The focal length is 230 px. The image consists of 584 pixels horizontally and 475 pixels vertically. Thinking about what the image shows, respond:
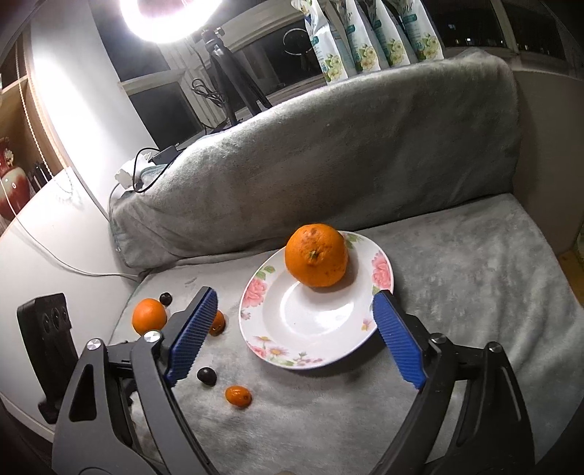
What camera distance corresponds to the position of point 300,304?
26.0 centimetres

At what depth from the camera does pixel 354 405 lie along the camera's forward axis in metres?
0.14

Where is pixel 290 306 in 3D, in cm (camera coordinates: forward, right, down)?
(26.3, -0.4, 9.2)

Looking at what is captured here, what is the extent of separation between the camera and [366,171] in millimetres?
258

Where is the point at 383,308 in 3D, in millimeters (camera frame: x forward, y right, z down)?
(102, 45, 39)

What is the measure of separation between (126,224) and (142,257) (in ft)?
0.30

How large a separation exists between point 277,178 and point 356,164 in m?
0.10

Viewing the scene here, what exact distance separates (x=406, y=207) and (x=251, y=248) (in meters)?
0.26

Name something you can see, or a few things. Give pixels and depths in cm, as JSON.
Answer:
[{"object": "mandarin", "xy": [149, 315], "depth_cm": 31.0}, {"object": "kumquat", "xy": [237, 395], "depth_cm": 17.9}, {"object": "large orange", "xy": [315, 254], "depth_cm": 23.3}, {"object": "blanket-covered backrest", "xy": [329, 153], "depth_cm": 25.1}, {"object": "tripod", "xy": [218, 58], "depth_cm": 28.8}, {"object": "floral white plate", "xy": [310, 321], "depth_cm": 23.6}]

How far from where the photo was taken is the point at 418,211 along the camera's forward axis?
273 millimetres

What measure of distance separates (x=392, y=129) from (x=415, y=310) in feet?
0.64

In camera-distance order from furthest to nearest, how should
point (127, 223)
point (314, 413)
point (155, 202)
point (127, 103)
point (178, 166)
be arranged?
point (127, 103) → point (127, 223) → point (155, 202) → point (178, 166) → point (314, 413)

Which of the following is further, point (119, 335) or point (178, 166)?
point (119, 335)

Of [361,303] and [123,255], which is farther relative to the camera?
[123,255]

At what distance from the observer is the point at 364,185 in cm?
27.1

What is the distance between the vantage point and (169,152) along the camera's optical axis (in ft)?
1.40

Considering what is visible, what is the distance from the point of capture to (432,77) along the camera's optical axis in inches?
6.55

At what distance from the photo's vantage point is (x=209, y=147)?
0.28 m
